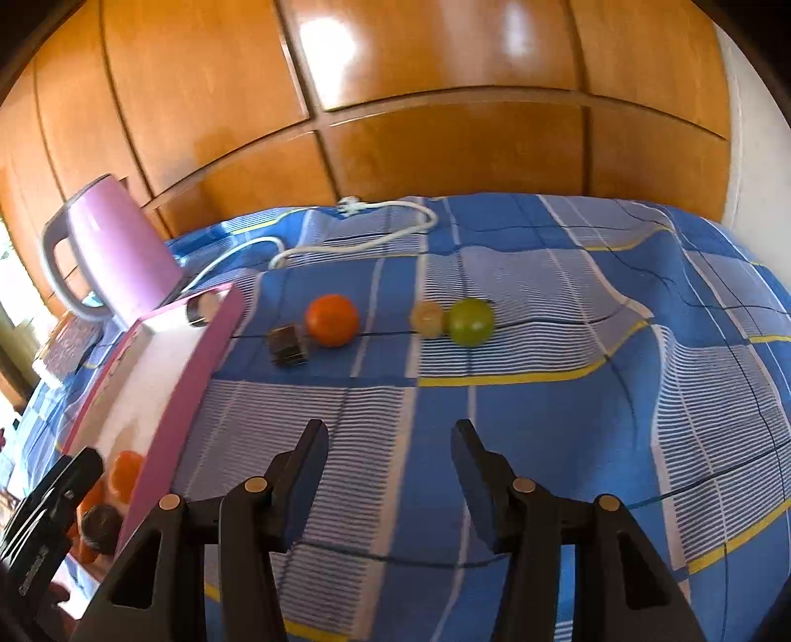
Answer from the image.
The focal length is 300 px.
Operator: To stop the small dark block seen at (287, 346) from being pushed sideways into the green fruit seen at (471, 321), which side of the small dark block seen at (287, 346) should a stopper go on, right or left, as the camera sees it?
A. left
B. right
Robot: B.
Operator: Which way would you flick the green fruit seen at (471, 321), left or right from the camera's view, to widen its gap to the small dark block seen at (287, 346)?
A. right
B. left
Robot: A.
